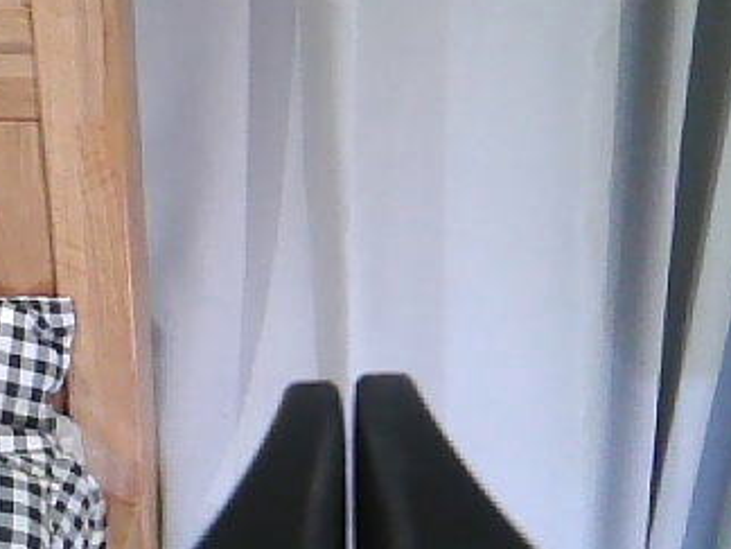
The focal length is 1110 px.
> For this image, is the surface at <12, 498> less than 0.39 metres away from the camera?
nope
> Determine whether the surface at <39, 398> is positioned farther from the camera than the surface at <569, 468>.
nope
> Give me the range from the camera to the surface at <594, 89>. Answer in m.
0.916 metres
